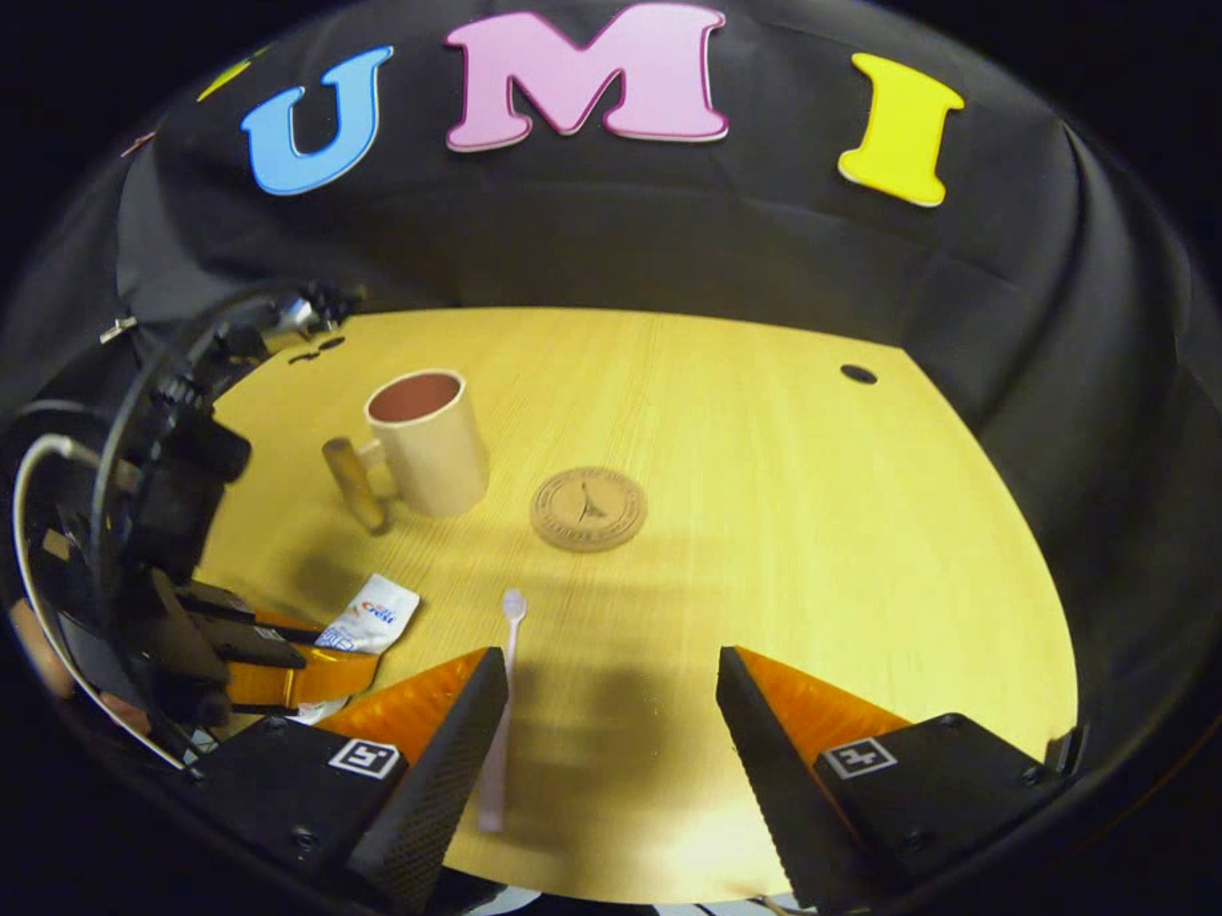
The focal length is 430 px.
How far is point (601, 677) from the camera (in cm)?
19.7
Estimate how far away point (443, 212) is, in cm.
49.4
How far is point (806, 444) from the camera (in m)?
0.35
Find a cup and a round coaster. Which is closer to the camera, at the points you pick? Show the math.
Cup: at (421, 421), depth ~ 24.9 cm
Round coaster: at (587, 503), depth ~ 30.0 cm
Depths: 24.9 < 30.0
Closer to the camera: cup
